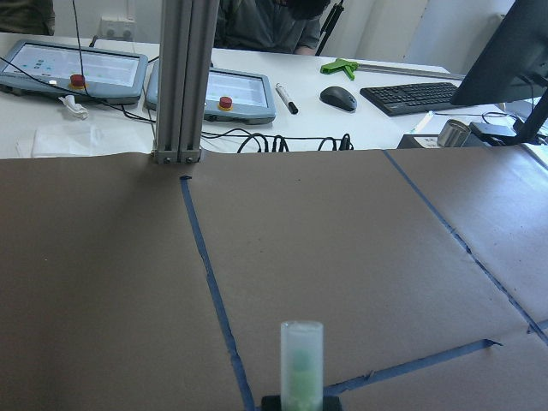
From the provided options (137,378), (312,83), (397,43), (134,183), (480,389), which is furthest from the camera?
(397,43)

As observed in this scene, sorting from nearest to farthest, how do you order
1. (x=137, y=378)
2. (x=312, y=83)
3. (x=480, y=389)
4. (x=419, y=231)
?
(x=137, y=378) < (x=480, y=389) < (x=419, y=231) < (x=312, y=83)

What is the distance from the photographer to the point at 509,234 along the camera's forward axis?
0.665 m

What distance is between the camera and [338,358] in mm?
422

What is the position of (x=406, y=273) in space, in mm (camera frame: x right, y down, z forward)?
(179, 89, 540)

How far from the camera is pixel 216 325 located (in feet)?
1.374

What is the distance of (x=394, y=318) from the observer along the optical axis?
18.80 inches

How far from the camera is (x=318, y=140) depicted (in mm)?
954

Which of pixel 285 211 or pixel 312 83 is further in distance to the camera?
pixel 312 83

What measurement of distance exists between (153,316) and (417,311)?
12.36 inches

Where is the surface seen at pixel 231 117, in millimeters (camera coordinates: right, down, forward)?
(-98, -207, 916)

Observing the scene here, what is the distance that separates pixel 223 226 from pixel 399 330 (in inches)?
9.94

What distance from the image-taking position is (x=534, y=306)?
54.6 cm

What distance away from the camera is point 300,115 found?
103.2 centimetres

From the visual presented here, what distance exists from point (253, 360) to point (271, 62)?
104.8 centimetres

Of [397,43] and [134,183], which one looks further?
[397,43]

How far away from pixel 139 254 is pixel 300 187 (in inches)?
10.73

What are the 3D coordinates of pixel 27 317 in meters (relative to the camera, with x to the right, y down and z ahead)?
(-0.237, 0.105, 0.382)

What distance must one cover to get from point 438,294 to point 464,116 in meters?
0.926

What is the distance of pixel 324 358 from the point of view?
0.419 m

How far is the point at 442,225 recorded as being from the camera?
2.097 ft

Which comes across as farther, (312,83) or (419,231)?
(312,83)

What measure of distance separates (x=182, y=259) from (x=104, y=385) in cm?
16.0
